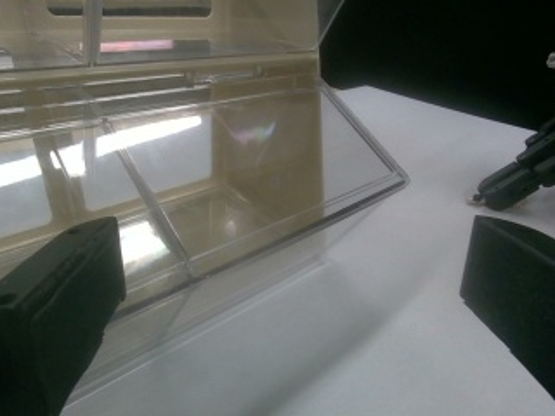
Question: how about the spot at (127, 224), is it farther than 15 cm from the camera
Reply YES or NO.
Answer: YES

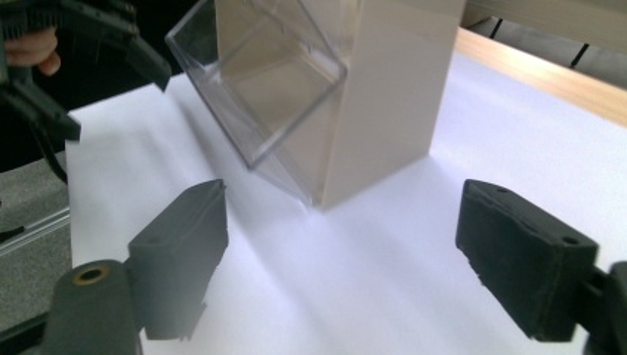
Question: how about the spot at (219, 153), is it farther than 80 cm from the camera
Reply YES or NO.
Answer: NO

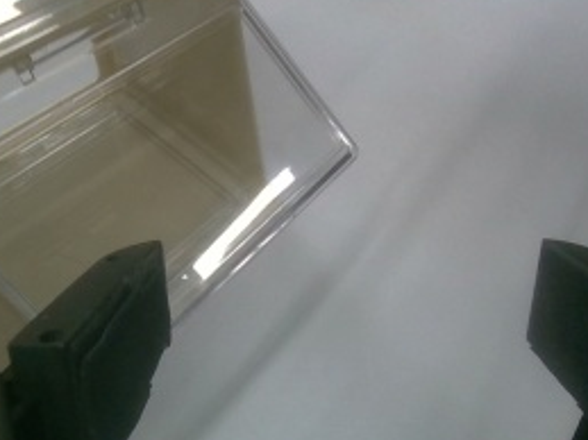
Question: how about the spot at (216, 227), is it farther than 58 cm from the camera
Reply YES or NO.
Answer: NO

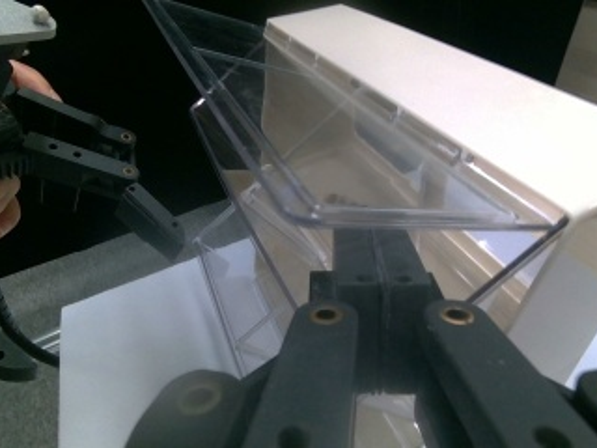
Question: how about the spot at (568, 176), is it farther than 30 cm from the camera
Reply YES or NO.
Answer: NO

